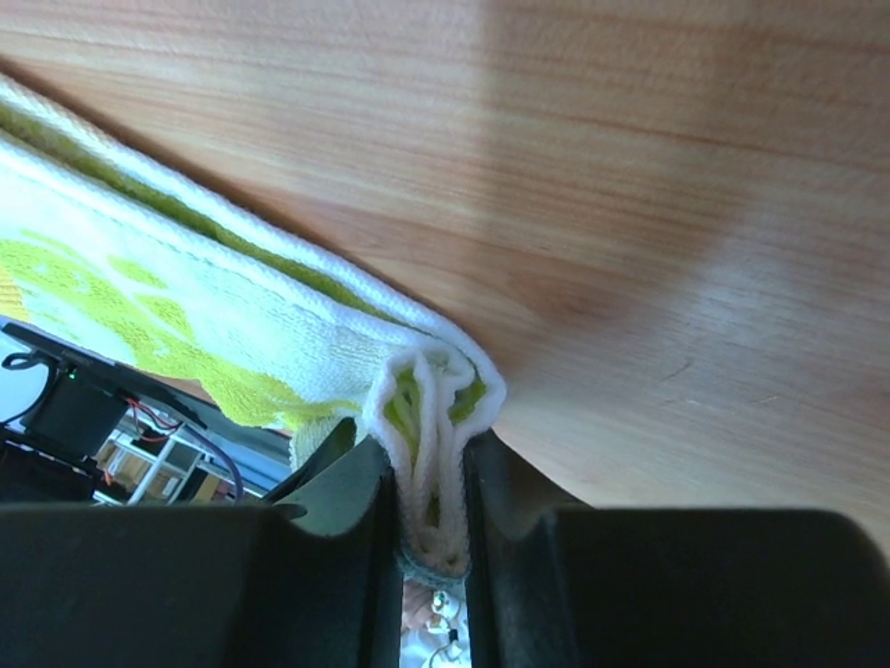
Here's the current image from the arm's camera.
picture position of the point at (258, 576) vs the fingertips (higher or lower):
lower
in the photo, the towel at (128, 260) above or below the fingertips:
above
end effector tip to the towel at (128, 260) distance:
0.084 meters
